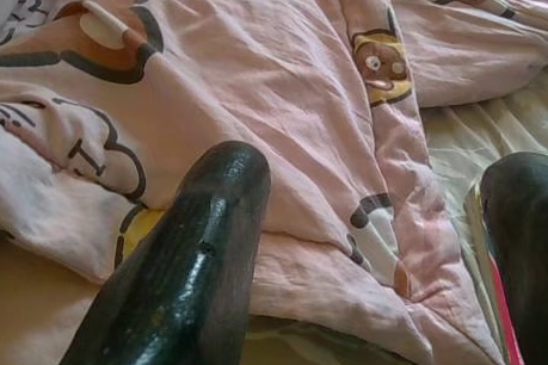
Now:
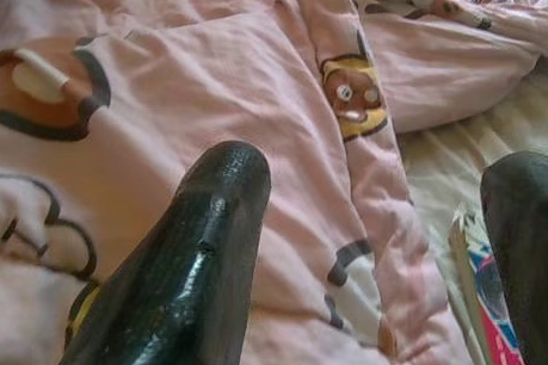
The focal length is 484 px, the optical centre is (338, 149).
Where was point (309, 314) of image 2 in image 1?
[333, 245]
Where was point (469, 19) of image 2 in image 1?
[494, 7]
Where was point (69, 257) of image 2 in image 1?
[123, 179]
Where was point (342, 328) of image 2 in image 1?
[361, 264]
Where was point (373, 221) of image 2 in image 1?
[394, 178]
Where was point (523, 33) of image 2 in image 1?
[545, 24]
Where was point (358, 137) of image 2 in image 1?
[384, 103]
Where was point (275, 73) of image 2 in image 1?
[310, 40]
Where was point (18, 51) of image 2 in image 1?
[85, 2]
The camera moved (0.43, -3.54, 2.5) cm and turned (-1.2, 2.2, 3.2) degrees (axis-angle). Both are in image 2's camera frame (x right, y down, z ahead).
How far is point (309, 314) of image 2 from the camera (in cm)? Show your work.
Same point in image 1: (333, 245)
Lens distortion: small
Without the rotation = (333, 245) rotated by (1.2, -2.2, -3.2) degrees = (320, 235)
Disparity in y = 235 − 314 = -79 px
Pixels from centre = 235 − 149 = 86 px
Depth = (focal length × move down − pixels from centre × move ahead) / disparity = (484 × (-3.54) − 86 × 2.5) / (-79) = (-1713.36 − 215) / (-79) = -1928.36 / (-79) = 24.4 cm
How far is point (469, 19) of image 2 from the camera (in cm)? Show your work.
Same point in image 1: (494, 7)
Lens distortion: small
Without the rotation = (494, 7) rotated by (1.2, -2.2, -3.2) degrees = (466, -10)
Disparity in y = -10 − 19 = -29 px
Pixels from centre = -10 − 149 = -159 px
Depth = (focal length × move down − pixels from centre × move ahead) / disparity = (484 × (-3.54) − (-159) × 2.5) / (-29) = (-1713.36 − (-397.5)) / (-29) = -1315.86 / (-29) = 45.4 cm
